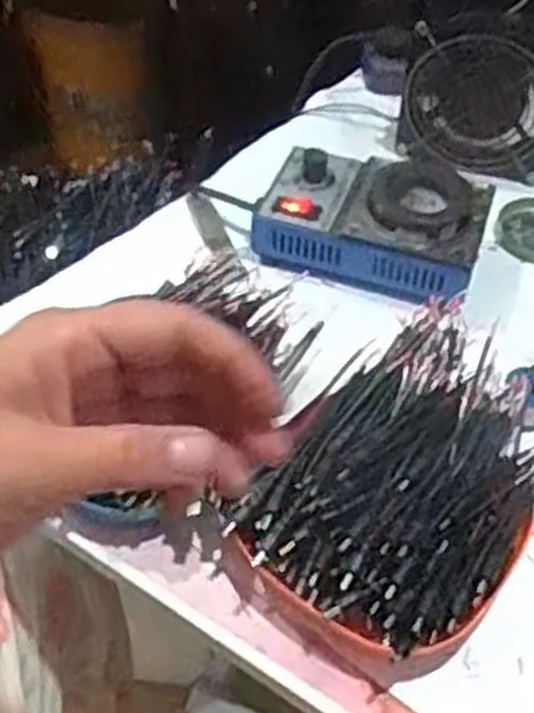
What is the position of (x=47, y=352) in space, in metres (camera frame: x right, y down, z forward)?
(-0.069, -0.002, 0.291)

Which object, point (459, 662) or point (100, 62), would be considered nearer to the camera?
point (459, 662)

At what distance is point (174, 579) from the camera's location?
1.538 ft

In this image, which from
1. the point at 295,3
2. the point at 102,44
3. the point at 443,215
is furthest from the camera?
the point at 102,44

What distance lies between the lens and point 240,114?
1068 mm

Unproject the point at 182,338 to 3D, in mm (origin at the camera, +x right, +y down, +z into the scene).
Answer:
(-28, -6, 300)

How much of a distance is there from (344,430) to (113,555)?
13.5cm

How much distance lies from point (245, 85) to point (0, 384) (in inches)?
32.01

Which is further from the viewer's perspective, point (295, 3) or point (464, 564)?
point (295, 3)

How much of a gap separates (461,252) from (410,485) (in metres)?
0.20

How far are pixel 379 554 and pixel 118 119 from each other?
3.606ft

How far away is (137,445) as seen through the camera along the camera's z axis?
28.8cm

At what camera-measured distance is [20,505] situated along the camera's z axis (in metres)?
0.28

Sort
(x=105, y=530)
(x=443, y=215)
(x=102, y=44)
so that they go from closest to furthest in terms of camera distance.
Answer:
1. (x=105, y=530)
2. (x=443, y=215)
3. (x=102, y=44)

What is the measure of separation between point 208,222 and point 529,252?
0.24 meters

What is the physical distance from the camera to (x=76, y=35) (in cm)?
127.7

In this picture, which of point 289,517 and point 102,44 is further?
point 102,44

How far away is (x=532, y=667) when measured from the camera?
440 millimetres

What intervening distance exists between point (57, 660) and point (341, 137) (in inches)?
17.64

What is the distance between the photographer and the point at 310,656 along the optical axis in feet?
1.45

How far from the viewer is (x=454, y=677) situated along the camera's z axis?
43.7 cm

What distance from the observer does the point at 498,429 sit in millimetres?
481

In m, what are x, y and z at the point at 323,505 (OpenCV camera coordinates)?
(0.026, 0.069, 0.427)
